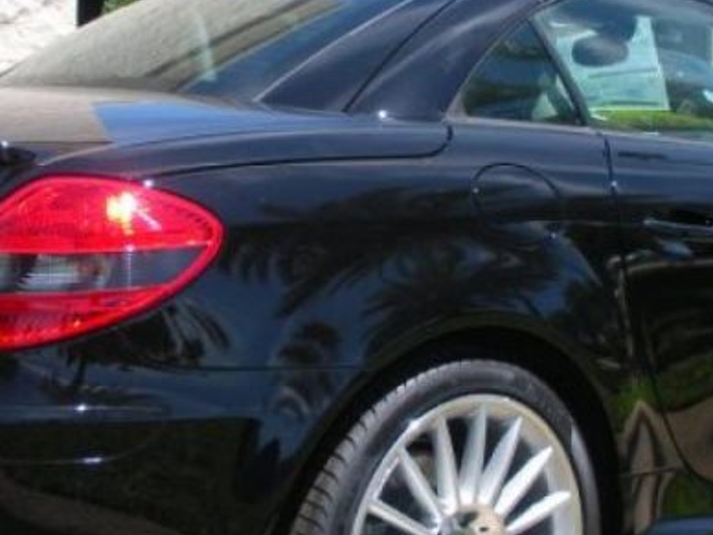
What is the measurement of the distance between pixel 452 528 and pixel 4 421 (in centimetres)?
90

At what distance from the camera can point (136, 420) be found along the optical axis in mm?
2794

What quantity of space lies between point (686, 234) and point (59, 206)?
55.3 inches

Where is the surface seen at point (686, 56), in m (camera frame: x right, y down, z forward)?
(0.79, -0.51, 4.02)

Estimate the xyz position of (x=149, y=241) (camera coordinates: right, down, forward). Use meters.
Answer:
(-0.35, -0.04, 2.85)

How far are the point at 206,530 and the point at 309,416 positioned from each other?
26 centimetres

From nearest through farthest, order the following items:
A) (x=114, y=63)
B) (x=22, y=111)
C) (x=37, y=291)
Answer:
1. (x=37, y=291)
2. (x=22, y=111)
3. (x=114, y=63)

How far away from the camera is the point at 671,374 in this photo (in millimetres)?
3504

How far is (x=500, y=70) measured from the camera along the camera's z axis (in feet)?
11.8

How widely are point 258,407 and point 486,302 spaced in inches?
20.8

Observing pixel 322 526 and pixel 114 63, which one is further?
pixel 114 63

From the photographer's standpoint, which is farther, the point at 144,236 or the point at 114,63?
the point at 114,63

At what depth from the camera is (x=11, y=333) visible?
2.80m

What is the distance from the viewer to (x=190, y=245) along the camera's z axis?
288 cm

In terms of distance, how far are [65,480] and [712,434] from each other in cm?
149

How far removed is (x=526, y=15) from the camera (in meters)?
3.70

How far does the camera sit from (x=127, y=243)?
9.31ft

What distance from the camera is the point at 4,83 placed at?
4.12 meters

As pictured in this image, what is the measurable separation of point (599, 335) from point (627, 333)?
0.27ft

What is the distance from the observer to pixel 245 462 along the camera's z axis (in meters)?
2.86

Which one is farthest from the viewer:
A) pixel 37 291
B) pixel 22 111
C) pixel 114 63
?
pixel 114 63

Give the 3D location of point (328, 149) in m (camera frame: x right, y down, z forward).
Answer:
(-0.05, -0.22, 3.13)

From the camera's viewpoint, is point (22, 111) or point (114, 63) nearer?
point (22, 111)
